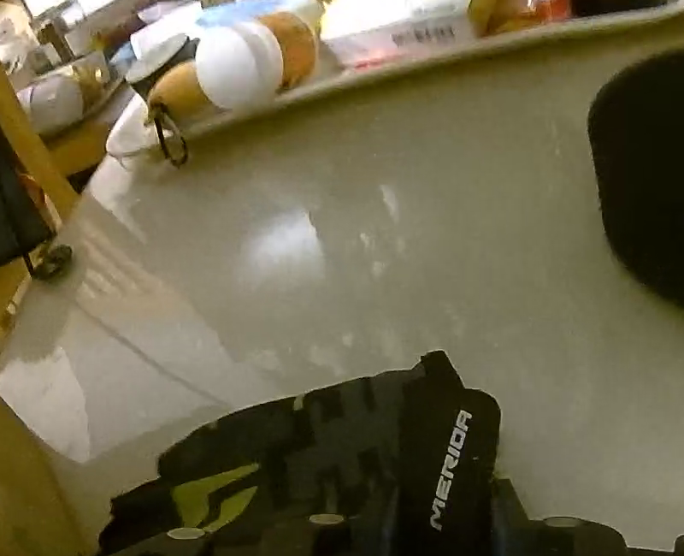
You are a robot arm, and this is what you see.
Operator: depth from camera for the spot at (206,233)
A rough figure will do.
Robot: roughly 0.34 meters
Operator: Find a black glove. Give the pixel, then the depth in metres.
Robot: (366,448), 0.18 meters
